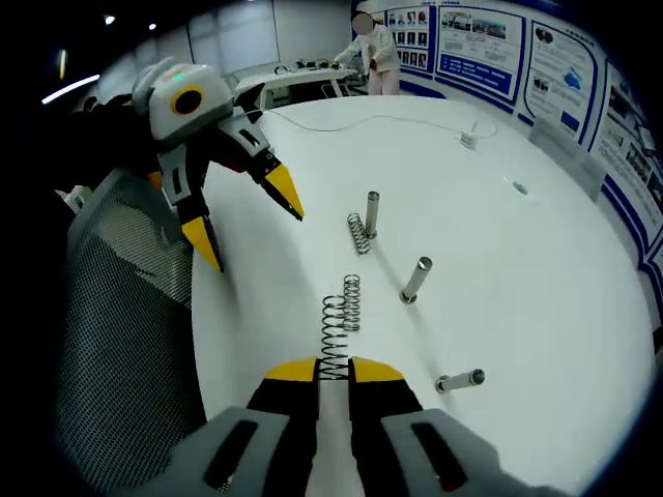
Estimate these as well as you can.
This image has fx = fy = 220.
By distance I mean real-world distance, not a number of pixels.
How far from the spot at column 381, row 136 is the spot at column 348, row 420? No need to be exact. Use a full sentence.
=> From the spot at column 348, row 420 to the spot at column 381, row 136 it is 50 centimetres.
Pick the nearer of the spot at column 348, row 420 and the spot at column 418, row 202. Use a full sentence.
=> Out of the spot at column 348, row 420 and the spot at column 418, row 202, closest to the camera is the spot at column 348, row 420.
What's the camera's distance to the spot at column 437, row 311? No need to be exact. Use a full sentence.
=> The depth of the spot at column 437, row 311 is 19 centimetres.
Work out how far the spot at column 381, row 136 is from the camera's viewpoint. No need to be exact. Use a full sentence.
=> Relative to the camera, the spot at column 381, row 136 sits at a depth of 43 centimetres.
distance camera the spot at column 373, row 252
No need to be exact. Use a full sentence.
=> From the viewpoint of this photo, the spot at column 373, row 252 is 24 centimetres away.
